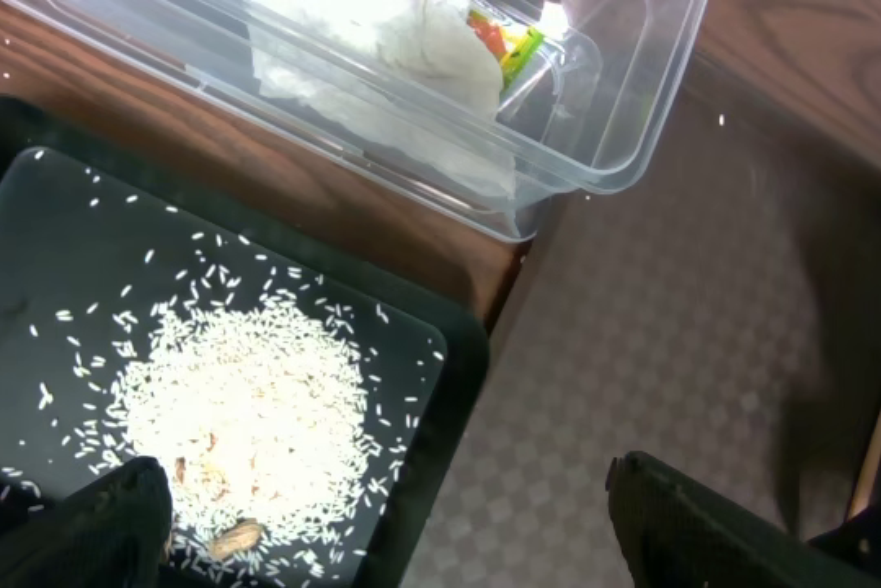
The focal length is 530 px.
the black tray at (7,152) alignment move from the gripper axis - left by 7.5 in, up by 0.8 in
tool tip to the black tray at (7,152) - 10.8 in
